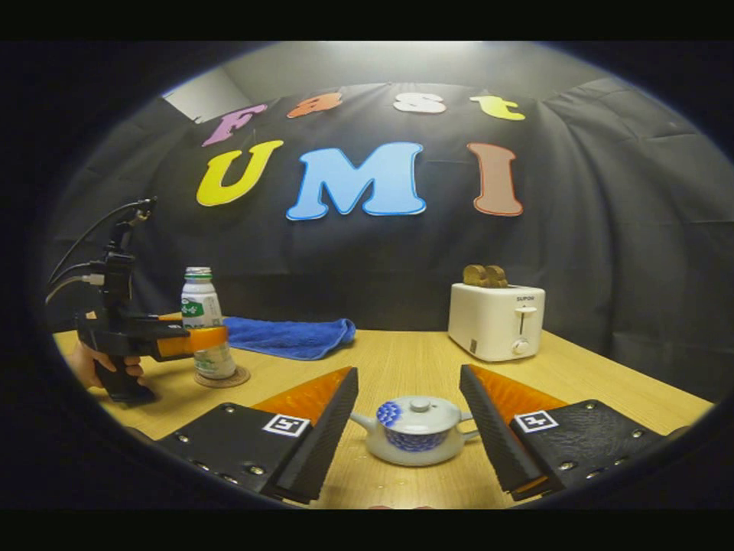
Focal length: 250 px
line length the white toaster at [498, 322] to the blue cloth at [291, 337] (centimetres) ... 37.5
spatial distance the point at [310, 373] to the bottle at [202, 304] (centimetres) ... 19.5
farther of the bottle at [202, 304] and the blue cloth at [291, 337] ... blue cloth
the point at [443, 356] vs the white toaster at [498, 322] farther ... point at [443, 356]
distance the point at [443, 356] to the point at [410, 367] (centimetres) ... 8.1
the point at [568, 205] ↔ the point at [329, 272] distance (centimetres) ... 69.1
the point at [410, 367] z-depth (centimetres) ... 36.6
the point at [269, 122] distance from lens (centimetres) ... 70.6
